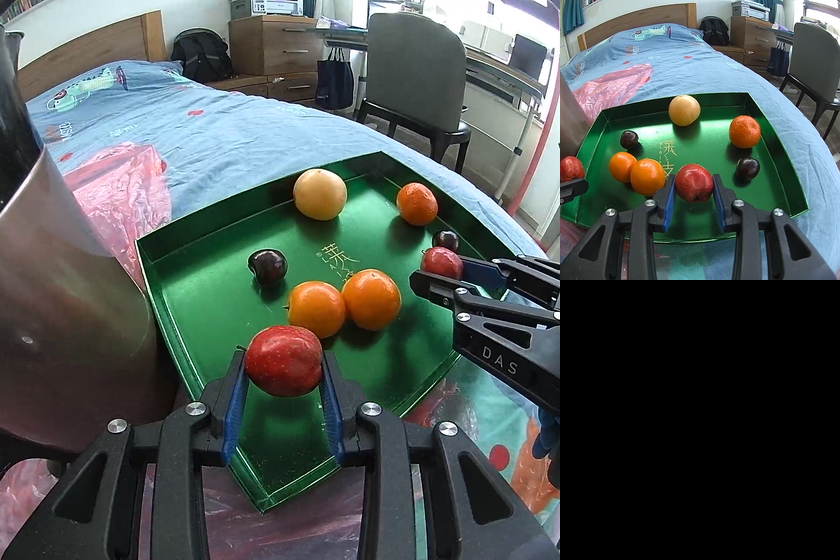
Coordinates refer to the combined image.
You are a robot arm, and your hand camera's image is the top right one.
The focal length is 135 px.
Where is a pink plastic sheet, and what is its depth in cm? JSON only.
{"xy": [610, 86], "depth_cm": 35.6}
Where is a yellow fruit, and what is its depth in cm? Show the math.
Position in the image: (684, 110)
Opposite edges: (670, 119), (697, 101)
Apparent size = √((697 − 670)² + (119 − 101)²) = 32 px
Real size ≈ 5.0 cm
Distance from the camera = focal length × real size / apparent size = 135 × 5.0 / 32 = 21.1 cm
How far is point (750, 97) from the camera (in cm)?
21.5
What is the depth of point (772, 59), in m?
1.04
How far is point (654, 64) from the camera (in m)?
0.49
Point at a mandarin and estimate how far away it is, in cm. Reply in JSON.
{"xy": [745, 132], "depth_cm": 15.8}
